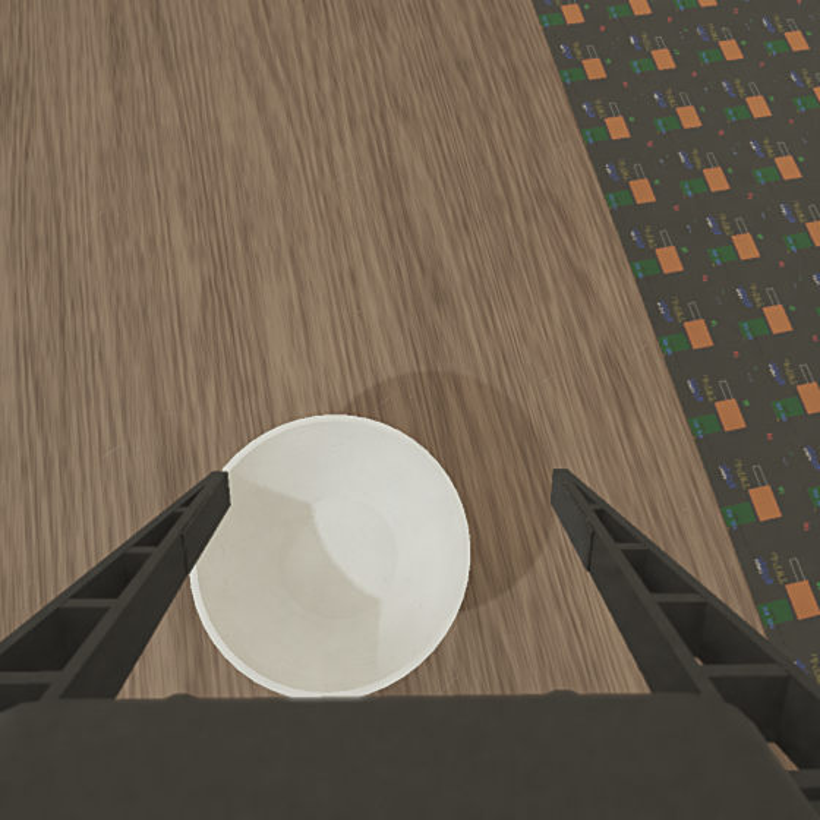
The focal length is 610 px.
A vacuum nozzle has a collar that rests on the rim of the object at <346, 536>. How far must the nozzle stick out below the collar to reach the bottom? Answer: 4.7 cm
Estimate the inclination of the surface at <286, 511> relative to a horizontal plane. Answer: 53°
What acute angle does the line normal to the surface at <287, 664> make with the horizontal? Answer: 29°
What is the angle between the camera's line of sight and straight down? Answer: 18°
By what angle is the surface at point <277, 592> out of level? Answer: 52°
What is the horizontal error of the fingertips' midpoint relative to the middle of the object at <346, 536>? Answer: 2.5 cm
